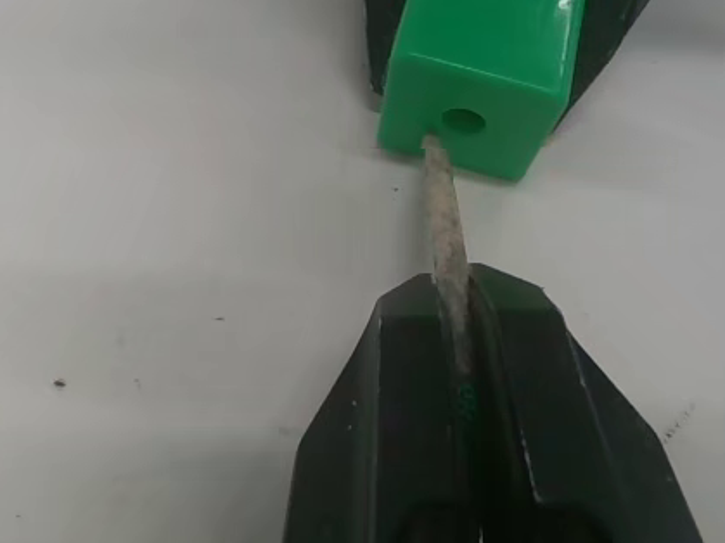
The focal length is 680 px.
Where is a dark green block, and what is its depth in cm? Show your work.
Pixel: (483, 51)
Endpoints: (396, 32), (572, 78)
Size in the image = √((572 − 396)² + (78 − 32)²) = 182 px
Physical size ≈ 3.0 cm
Distance = focal length × physical size / size in the image = 680 × 3.0 / 182 = 11.2 cm
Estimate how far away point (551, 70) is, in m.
0.111
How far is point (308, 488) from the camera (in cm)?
6.3
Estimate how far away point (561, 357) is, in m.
0.070
